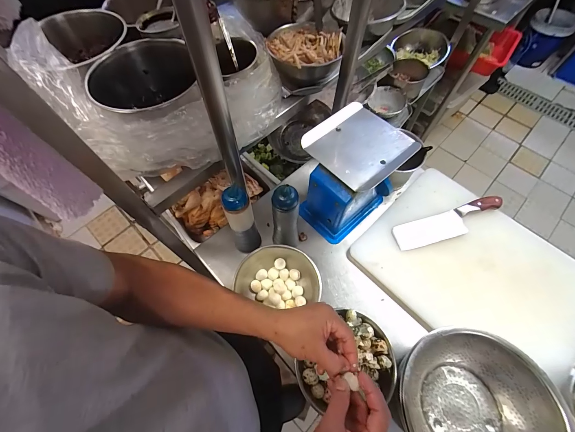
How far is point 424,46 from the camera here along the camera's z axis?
4.133 feet

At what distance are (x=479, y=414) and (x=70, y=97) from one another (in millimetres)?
864

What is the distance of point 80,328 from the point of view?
8.79 inches

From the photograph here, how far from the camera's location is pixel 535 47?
6.435ft

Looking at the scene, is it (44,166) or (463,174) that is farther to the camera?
(463,174)

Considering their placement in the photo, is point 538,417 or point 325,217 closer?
point 538,417

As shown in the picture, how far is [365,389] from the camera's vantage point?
35.5 centimetres

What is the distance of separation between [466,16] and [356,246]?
1.186 metres

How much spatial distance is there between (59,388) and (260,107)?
457mm

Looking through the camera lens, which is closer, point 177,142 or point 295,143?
point 177,142

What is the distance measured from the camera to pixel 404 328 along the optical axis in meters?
0.538

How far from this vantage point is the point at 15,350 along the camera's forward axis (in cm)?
17.1

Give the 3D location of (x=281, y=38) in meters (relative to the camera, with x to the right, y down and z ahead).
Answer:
(-0.014, -0.386, 0.572)

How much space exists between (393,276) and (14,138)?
2.038 ft

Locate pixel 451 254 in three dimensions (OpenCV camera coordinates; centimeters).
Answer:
(36.1, 8.5, 57.9)

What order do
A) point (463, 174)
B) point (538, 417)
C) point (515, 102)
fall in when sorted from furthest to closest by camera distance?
point (515, 102) > point (463, 174) > point (538, 417)

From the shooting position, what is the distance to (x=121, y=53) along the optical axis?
47.2cm

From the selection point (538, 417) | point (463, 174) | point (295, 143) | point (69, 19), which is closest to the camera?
point (538, 417)

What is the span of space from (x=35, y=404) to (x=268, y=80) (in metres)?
0.525

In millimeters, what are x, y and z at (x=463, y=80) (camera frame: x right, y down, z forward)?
(913, -700, 1366)

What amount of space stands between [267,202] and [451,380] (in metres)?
0.529

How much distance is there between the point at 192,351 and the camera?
351 mm

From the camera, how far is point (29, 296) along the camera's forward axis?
197 millimetres
